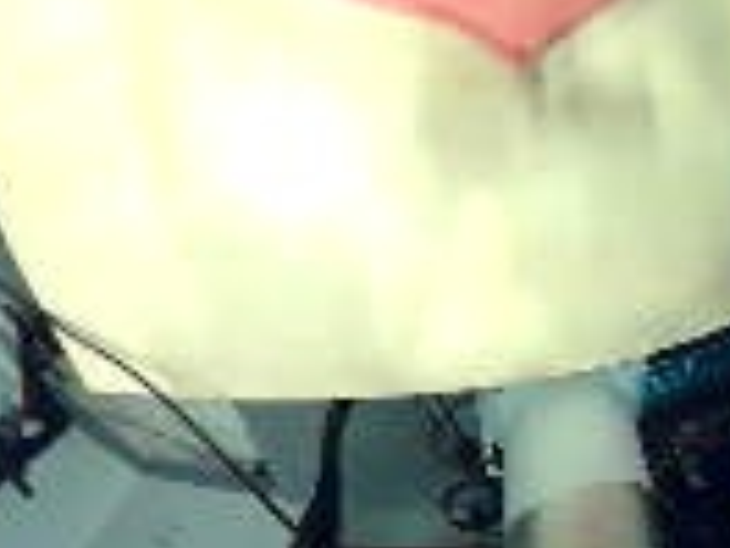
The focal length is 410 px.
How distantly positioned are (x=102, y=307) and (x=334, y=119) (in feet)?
0.836

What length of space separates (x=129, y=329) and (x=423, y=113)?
28.2 cm

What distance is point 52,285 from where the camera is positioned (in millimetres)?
303

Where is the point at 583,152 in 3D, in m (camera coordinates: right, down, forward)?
(0.114, -0.056, 0.206)

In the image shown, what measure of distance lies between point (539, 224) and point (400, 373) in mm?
130

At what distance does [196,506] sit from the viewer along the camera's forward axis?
1.590 m

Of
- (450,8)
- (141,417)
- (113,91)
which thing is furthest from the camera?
(141,417)

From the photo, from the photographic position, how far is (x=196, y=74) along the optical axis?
0.199m

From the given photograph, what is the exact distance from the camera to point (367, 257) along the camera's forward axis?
24.8 centimetres

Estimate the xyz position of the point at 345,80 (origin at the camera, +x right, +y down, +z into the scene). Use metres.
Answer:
(-0.005, -0.096, 0.197)

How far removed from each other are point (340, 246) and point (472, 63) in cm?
12.2

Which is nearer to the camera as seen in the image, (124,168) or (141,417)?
(124,168)

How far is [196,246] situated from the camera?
25.9 cm

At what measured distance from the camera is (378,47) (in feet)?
0.617

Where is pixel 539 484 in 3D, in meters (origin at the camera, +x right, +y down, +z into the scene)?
(0.106, 0.120, 0.234)

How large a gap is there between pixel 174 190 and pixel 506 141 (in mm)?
195

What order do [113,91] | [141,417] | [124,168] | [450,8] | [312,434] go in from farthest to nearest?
[141,417], [312,434], [124,168], [113,91], [450,8]

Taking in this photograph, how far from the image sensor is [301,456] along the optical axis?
630 millimetres

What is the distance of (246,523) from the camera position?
4.915ft

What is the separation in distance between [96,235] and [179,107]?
132 mm

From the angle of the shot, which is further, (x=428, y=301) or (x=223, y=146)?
(x=428, y=301)

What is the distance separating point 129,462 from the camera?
177.3 cm
